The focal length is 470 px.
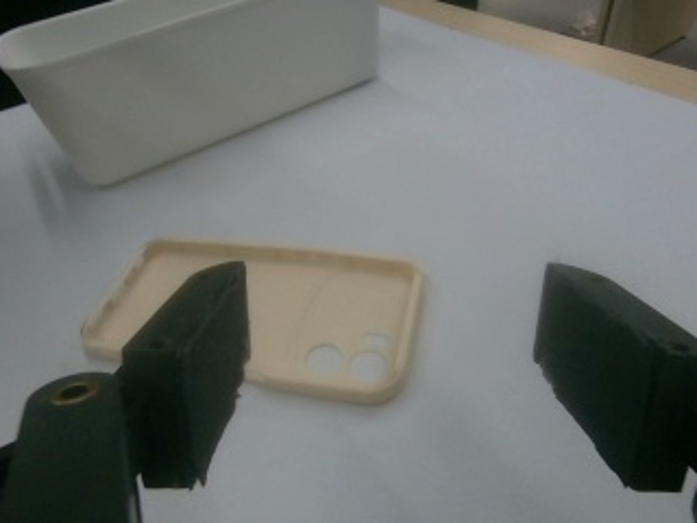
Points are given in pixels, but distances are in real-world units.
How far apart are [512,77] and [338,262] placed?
25.5cm

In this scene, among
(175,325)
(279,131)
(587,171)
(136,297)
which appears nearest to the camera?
(175,325)

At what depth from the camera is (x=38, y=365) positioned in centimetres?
24.2

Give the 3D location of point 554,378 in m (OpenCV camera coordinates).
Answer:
(0.040, 0.023, 0.093)

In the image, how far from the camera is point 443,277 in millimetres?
253

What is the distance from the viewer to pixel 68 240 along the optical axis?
0.311 meters

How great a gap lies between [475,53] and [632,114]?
0.159 meters

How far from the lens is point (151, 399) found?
69 mm

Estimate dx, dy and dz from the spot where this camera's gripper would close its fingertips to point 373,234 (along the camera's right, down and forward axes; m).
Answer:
(0.006, -0.025, 0.170)

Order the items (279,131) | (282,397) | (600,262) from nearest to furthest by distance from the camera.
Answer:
(282,397)
(600,262)
(279,131)

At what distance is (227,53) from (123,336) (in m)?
0.209

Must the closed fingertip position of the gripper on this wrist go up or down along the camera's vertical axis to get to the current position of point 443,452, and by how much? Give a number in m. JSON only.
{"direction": "down", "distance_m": 0.067}

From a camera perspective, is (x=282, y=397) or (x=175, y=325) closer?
(x=175, y=325)

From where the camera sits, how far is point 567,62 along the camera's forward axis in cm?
44.8

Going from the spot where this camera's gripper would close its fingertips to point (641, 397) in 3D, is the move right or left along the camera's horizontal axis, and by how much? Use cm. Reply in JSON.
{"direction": "right", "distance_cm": 3.4}

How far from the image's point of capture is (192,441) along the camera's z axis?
7.0 cm

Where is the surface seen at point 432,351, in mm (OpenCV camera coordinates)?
(39, 42, 221)

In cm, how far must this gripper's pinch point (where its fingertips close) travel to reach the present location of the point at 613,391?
5.1

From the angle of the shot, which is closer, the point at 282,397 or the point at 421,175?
the point at 282,397

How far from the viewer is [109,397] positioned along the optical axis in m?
0.065

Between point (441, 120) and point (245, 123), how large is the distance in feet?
0.503

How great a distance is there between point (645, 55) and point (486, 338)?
206.2 cm

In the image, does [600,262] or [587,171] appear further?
[587,171]

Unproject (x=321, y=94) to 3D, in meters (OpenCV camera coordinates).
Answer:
(-0.023, -0.140, 0.398)

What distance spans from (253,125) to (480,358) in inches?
10.35

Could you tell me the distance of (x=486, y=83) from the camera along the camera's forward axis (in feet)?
1.304

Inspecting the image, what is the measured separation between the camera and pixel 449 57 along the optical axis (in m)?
0.441
